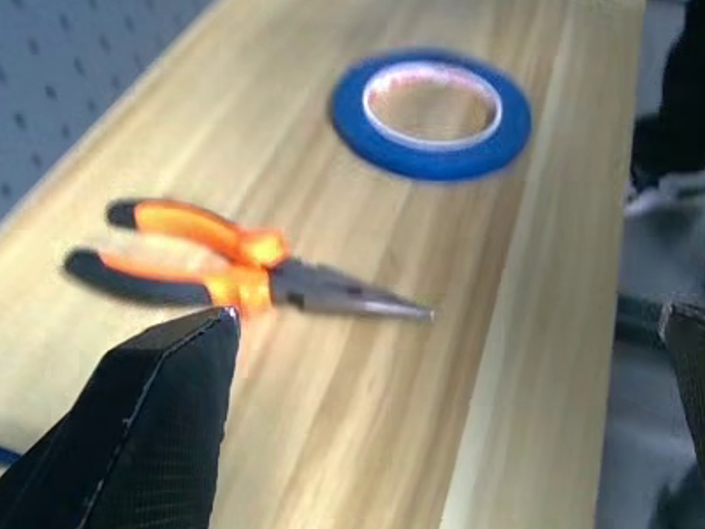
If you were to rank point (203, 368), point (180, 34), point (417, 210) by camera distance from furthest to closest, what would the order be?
point (180, 34) > point (417, 210) > point (203, 368)

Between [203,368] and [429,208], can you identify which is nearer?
[203,368]

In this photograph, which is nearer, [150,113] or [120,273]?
[120,273]

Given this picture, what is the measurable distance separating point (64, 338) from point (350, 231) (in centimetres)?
13.4

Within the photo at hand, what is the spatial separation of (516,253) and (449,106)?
117 millimetres

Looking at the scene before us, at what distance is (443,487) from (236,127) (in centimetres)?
22.7

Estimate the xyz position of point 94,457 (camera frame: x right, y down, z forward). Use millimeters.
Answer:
(-24, 18, 66)

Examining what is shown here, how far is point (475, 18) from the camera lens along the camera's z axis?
46.8 cm

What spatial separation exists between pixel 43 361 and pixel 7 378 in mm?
14

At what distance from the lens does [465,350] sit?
28.9cm

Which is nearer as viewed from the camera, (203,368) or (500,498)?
(203,368)

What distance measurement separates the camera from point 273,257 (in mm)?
308

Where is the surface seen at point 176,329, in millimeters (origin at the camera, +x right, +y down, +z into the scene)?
(-23, 8, 90)

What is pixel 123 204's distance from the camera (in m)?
0.33

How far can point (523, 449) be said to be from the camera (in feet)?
0.85

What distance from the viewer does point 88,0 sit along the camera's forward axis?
35.3 centimetres

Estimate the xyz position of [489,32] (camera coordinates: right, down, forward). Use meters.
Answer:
(0.092, -0.155, 0.457)

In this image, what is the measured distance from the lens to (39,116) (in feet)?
1.11

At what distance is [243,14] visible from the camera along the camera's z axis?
46.1 centimetres

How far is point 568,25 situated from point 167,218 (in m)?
0.31

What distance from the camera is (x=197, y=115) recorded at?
388 millimetres

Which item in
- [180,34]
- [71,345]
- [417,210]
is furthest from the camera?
[180,34]

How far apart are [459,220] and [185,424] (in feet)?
0.89
